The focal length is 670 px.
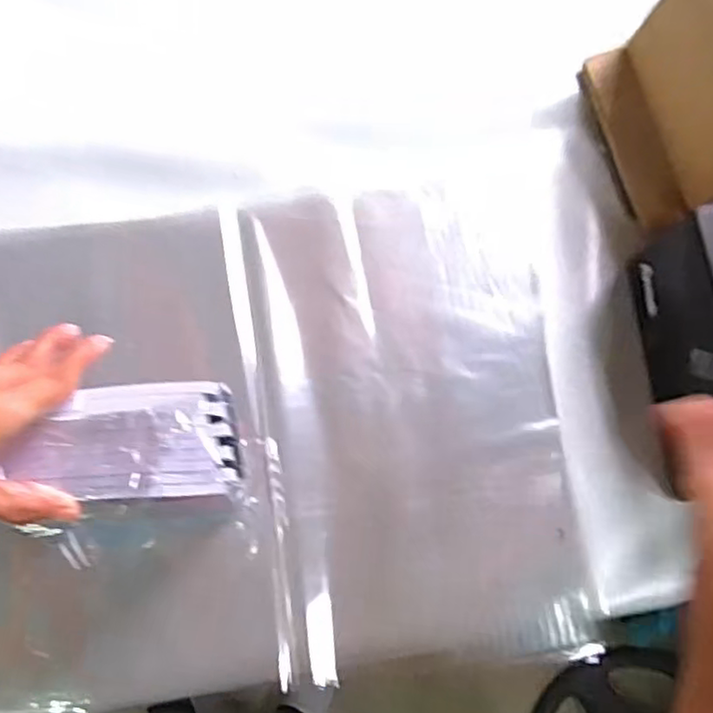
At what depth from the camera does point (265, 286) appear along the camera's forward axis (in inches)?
22.58

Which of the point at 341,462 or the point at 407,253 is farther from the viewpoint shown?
the point at 407,253

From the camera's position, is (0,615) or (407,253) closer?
(0,615)

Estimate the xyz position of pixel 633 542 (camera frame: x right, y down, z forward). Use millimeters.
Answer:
(214, 154, 555)

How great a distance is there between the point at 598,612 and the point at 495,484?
0.128m

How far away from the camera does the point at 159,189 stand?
0.588m

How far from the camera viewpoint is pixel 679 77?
0.606 m

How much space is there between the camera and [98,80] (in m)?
0.601

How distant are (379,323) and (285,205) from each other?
13.0 centimetres

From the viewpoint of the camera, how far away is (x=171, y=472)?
12.70 inches

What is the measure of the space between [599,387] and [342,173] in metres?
0.280

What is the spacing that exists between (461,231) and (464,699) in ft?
3.275

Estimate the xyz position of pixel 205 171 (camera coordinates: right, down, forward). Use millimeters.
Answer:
(-135, -151, 595)

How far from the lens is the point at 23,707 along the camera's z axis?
0.456 meters

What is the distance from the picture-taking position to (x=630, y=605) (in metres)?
0.547

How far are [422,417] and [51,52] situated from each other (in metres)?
0.447

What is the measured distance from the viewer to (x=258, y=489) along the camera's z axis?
52.3cm

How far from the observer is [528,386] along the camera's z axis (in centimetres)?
57.5

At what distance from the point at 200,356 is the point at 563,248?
1.036ft

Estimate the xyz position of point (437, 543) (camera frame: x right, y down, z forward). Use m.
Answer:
(0.061, 0.154, 0.536)
